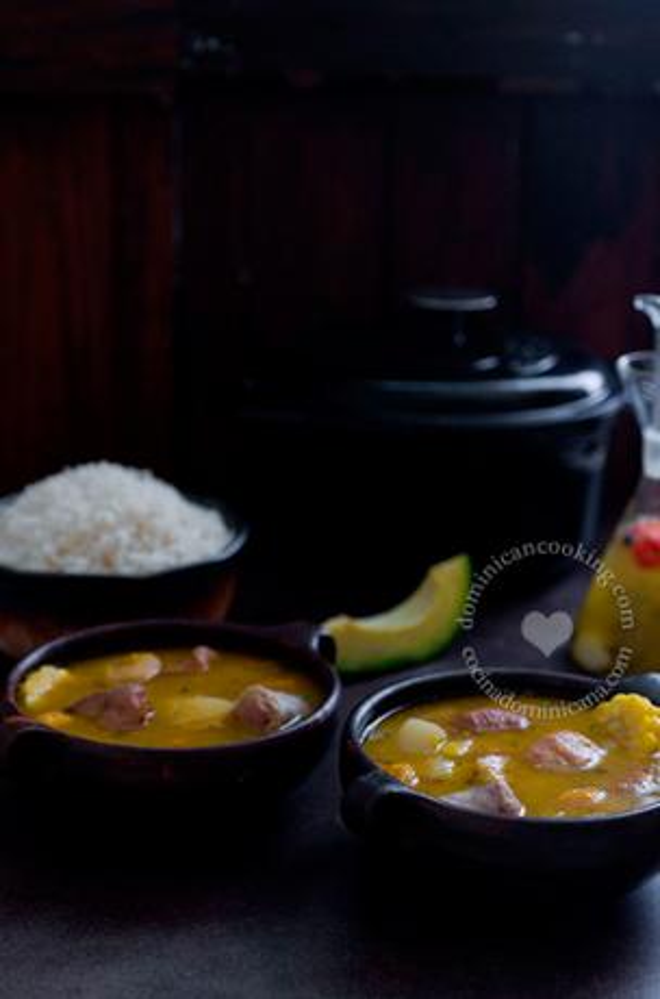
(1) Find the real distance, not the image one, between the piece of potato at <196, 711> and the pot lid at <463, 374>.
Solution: 0.38 meters or so.
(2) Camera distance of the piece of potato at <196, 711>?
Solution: That's 1.23 meters.
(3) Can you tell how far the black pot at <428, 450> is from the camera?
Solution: Depth: 1.49 meters.
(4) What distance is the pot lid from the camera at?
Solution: About 1.53 meters from the camera.
